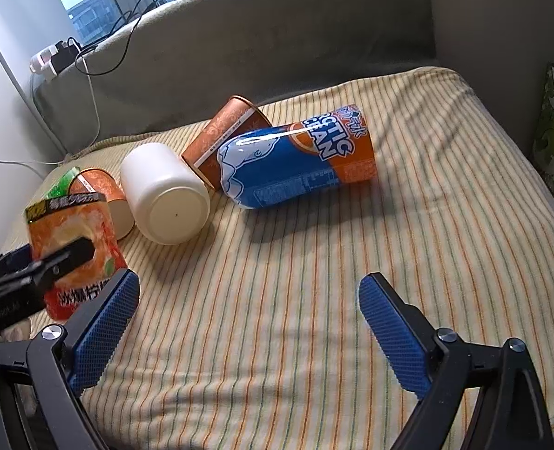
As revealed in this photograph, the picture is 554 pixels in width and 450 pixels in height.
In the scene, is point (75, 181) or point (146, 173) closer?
point (146, 173)

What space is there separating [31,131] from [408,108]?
0.804 meters

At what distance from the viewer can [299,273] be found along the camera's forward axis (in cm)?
20.5

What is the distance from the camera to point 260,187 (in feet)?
0.732

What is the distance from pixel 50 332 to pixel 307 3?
452 millimetres

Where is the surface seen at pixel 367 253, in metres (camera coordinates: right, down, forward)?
(0.065, 0.021, 0.200)

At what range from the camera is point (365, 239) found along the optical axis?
20.7cm

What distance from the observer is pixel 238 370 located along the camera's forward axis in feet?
0.556

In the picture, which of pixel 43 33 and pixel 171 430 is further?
pixel 43 33

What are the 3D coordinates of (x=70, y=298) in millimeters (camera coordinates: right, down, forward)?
(-148, 59, 166)

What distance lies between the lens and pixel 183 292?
223 millimetres

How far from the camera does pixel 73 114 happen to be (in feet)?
1.588

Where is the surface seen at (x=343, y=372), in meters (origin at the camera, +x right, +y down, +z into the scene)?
(0.041, 0.088, 0.153)

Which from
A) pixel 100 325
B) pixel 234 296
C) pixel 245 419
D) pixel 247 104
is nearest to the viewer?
pixel 100 325

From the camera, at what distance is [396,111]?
0.952 ft

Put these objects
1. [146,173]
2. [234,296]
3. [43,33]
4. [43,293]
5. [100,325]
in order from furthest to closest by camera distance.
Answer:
1. [43,33]
2. [146,173]
3. [234,296]
4. [43,293]
5. [100,325]

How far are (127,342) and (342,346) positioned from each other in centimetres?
16.8

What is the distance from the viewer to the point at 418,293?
0.550 feet

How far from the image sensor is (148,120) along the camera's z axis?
484 millimetres

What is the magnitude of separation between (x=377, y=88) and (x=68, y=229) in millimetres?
371

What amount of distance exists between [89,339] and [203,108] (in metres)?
0.469

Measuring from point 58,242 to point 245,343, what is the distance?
0.151 metres
